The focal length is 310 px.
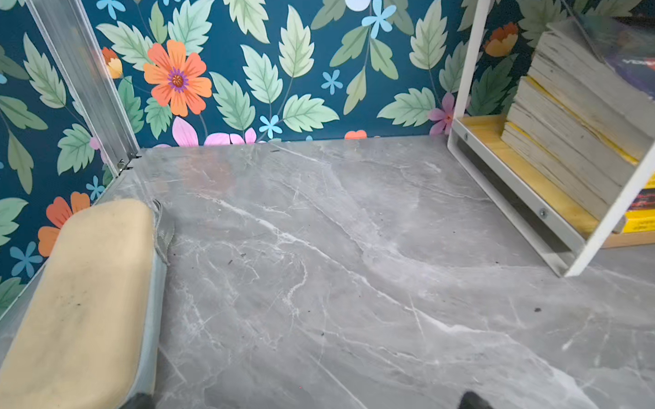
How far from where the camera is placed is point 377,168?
0.37 meters

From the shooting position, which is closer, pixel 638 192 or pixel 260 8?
pixel 638 192

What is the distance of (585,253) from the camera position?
22.1 cm

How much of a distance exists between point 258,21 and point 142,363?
0.37m

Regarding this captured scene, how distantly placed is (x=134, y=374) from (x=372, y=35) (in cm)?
41.0

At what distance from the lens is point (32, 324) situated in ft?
0.51

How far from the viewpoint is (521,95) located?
31.1 cm

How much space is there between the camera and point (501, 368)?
18.7 cm

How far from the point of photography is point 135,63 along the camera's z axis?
40.3cm

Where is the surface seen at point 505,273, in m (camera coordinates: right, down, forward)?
(0.137, 0.051, 0.245)

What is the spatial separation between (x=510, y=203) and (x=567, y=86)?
0.310ft

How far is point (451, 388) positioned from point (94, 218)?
0.909 feet

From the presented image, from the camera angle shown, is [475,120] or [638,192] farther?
[475,120]

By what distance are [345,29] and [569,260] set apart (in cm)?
33.1

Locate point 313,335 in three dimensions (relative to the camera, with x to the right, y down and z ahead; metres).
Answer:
(-0.011, 0.084, 0.203)

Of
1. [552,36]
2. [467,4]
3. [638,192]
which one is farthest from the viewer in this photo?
[467,4]

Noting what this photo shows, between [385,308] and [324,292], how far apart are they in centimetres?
4.7

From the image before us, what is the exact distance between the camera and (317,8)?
0.39 meters

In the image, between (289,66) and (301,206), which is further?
(289,66)

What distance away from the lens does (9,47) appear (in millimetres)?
309

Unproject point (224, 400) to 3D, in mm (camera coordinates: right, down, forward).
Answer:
(-62, 109, 168)

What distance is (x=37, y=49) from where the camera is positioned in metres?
0.34

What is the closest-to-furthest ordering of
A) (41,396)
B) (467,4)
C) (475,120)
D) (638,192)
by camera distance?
(41,396) < (638,192) < (475,120) < (467,4)
